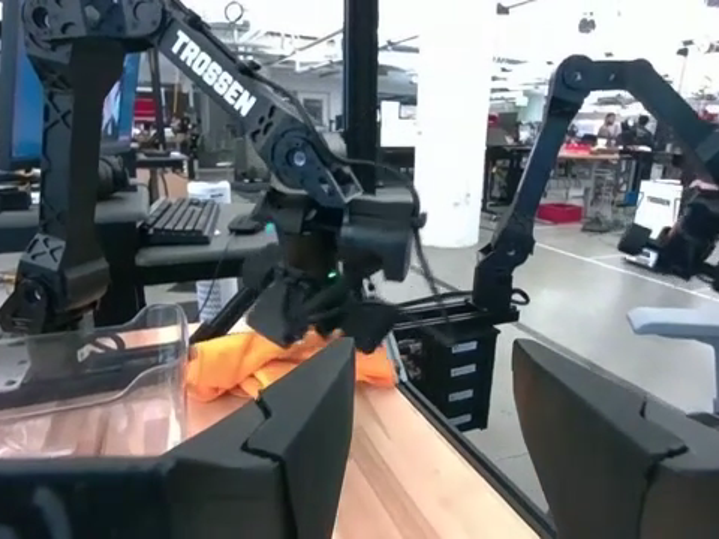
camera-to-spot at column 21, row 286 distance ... 52.0 cm
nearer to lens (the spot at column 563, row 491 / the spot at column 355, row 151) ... the spot at column 563, row 491
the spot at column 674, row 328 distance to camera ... 93.8 cm
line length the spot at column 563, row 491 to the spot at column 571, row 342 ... 289.5 cm
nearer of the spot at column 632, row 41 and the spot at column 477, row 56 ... the spot at column 477, row 56
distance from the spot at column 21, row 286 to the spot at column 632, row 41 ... 595.9 cm
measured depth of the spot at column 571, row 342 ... 269.5 cm
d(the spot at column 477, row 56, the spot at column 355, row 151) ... 374.2 cm
